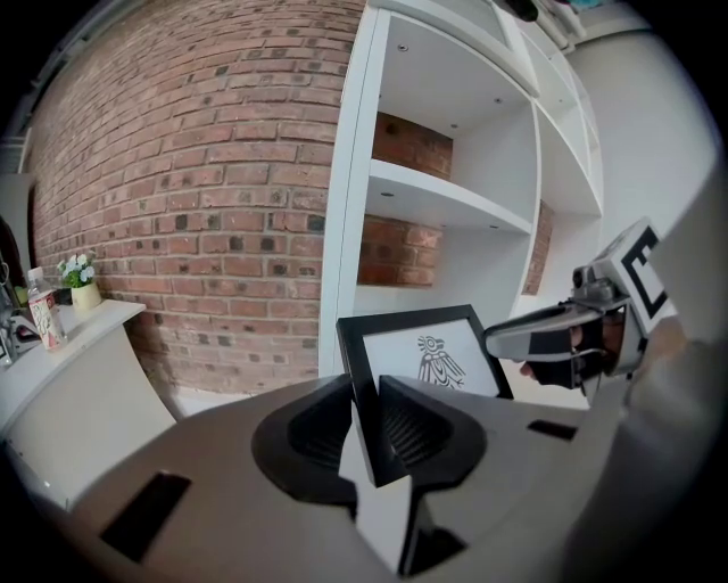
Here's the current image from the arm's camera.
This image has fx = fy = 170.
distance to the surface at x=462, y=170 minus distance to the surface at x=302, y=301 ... -154 mm
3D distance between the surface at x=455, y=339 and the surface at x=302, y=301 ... 412 mm
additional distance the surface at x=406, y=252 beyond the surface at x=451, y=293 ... 121 mm
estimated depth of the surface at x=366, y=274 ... 481 mm
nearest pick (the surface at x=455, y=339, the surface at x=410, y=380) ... the surface at x=410, y=380
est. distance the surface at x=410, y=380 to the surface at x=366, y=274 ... 403 mm
